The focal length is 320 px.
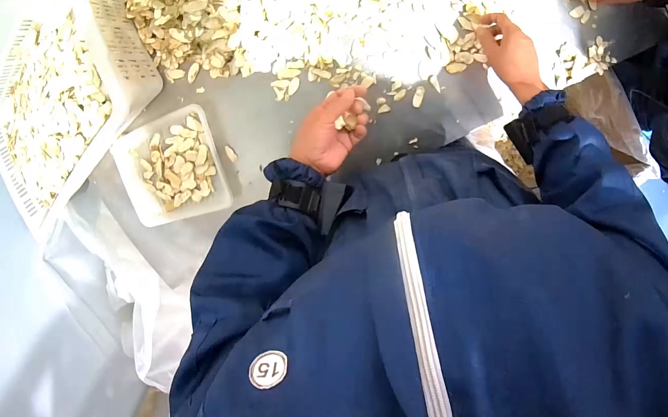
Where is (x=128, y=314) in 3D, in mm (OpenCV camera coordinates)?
(-634, 317, 781)

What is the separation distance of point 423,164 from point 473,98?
0.20 metres

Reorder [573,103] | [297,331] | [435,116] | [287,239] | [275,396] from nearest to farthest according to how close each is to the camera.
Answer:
[275,396], [297,331], [287,239], [435,116], [573,103]

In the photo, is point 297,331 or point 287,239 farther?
point 287,239

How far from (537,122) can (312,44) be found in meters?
0.35

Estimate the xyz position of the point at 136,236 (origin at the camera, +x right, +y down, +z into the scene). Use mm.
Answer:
(-462, 64, 636)

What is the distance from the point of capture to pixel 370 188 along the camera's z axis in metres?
0.39

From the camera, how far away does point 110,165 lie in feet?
1.86

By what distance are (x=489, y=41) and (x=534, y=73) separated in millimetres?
83

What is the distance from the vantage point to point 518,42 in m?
0.33

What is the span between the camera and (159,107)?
0.53m

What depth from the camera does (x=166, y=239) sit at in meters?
0.64

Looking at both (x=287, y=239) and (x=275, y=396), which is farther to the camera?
(x=287, y=239)

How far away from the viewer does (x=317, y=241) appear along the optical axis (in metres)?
0.40

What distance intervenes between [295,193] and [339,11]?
11.42 inches

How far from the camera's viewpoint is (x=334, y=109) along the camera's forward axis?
41.2 cm

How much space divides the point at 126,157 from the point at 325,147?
0.45 m

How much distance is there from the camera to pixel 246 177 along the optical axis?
1.900 ft

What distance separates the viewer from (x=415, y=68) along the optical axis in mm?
463

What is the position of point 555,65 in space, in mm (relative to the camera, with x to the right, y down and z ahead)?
(384, -257, 417)

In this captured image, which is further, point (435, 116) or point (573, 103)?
point (573, 103)

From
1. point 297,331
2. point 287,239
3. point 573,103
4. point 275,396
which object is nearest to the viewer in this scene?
point 275,396

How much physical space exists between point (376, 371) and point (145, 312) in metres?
0.66
